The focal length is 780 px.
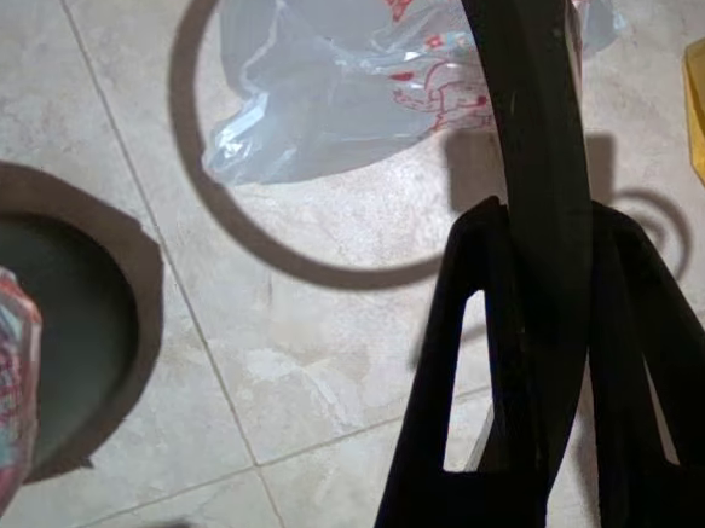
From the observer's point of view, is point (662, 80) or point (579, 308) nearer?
point (579, 308)

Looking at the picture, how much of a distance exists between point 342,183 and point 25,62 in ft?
0.941

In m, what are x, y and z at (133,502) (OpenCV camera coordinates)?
(-0.197, 0.220, 0.763)

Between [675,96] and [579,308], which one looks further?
[675,96]

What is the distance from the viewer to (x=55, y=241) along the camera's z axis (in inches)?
27.41

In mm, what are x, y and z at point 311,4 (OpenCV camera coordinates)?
(-24, -167, 507)

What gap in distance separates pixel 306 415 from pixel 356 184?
0.215 m

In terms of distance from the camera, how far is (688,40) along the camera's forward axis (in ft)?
2.062

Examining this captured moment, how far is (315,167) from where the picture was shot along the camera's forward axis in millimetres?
599

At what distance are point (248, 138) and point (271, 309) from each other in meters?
0.162

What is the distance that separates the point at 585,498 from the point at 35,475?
509mm

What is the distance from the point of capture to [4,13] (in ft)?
2.331

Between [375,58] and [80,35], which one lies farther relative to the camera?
[80,35]

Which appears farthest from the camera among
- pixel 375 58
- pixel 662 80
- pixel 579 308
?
pixel 662 80

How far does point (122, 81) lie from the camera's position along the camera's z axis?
2.300ft

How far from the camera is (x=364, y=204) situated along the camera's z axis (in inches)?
27.02

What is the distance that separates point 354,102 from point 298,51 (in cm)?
5.7

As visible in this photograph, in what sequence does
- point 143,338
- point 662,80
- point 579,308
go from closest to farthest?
point 579,308, point 662,80, point 143,338

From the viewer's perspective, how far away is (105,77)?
70.3cm

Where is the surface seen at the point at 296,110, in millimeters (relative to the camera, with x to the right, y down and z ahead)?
(-37, -111, 574)

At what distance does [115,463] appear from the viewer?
75.9cm

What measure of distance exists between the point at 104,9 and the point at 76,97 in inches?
3.09

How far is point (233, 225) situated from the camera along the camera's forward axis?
27.81 inches
